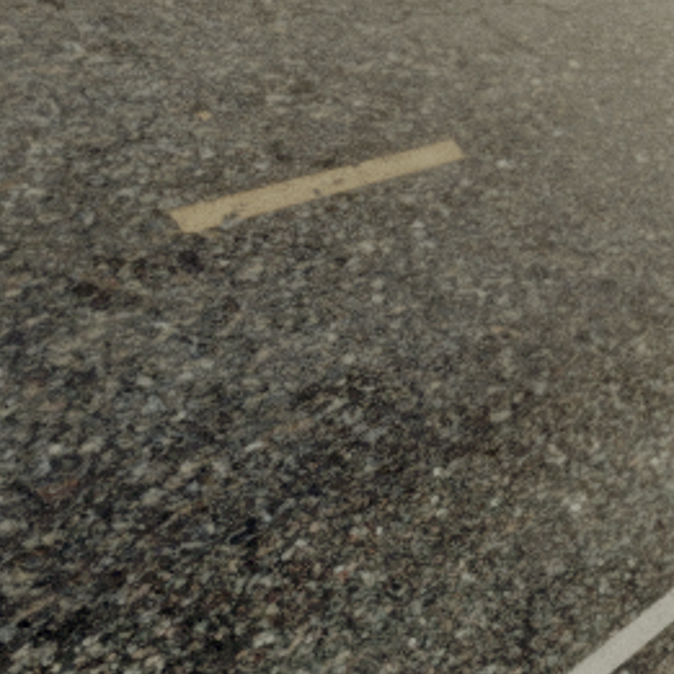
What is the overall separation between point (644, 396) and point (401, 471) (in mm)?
2042

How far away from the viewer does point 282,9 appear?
6.94m

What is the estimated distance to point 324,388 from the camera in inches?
203

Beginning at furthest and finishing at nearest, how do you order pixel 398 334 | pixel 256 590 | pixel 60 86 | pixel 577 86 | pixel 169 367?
pixel 577 86 → pixel 60 86 → pixel 398 334 → pixel 169 367 → pixel 256 590

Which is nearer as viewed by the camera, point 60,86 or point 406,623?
point 406,623

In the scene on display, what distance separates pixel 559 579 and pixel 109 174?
363cm

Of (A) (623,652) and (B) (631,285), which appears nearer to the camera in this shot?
(A) (623,652)

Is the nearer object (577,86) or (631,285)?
(631,285)

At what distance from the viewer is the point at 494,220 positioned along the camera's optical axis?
6296 mm

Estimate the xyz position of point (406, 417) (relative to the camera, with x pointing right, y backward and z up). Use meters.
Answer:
(0.44, -5.20, -0.50)

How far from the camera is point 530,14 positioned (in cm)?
779

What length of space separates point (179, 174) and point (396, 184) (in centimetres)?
143

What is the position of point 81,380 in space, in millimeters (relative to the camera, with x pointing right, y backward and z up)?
(-1299, -4851, -287)

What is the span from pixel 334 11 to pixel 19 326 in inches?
141

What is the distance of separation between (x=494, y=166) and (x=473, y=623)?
358 centimetres

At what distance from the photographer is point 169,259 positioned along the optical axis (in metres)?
5.42

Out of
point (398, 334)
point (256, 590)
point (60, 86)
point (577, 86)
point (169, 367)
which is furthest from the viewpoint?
point (577, 86)

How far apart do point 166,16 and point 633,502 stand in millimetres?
4533

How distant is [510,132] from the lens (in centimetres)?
685

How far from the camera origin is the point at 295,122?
6312mm

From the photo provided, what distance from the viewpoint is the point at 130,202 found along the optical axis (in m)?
5.58

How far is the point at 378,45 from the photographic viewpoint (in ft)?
23.0

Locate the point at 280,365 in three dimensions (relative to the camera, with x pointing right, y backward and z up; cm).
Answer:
(-30, -519, -20)
